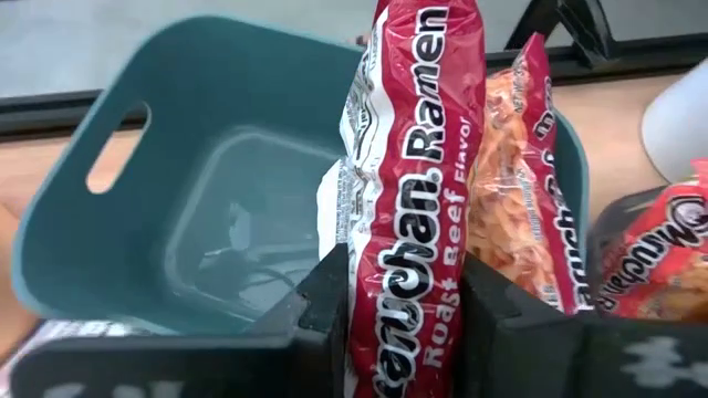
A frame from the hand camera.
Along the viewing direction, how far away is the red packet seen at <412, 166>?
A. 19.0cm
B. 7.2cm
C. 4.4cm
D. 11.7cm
B
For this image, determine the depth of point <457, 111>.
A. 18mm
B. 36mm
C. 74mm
C
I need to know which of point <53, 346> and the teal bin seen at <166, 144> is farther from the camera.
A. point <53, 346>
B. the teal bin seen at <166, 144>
B
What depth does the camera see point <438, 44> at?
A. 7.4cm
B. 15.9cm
A
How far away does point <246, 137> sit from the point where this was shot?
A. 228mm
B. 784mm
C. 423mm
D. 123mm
A
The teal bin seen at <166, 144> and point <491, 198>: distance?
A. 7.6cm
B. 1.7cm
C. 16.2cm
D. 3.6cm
C
